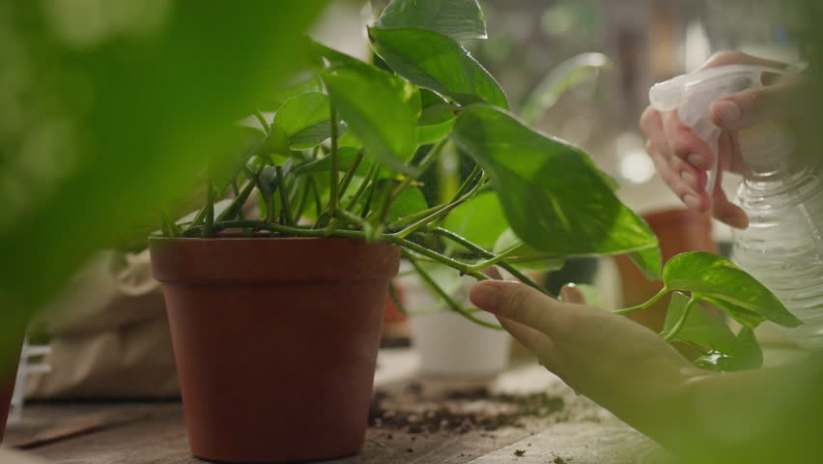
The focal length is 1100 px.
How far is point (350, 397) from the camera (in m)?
0.674
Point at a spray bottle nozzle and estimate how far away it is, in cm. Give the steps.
Position in the image: (702, 98)
Edge pixels: (680, 118), (764, 66)
Size in pixels = sqrt((764 - 680)^2 + (118 - 66)^2) = 99 px
Physical size: about 6.7 cm
Distance = focal length * physical size / size in pixels = 1100 * 6.7 / 99 = 74.4 cm
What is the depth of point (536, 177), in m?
0.534
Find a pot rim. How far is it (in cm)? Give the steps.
Position in the image: (270, 260)
Edge pixels: (153, 260), (398, 260)
Size in pixels = 398 - 153 = 245 px
Physical size: about 14.4 cm
Distance = focal length * physical size / size in pixels = 1100 * 14.4 / 245 = 64.7 cm
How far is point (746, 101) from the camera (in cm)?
70.1
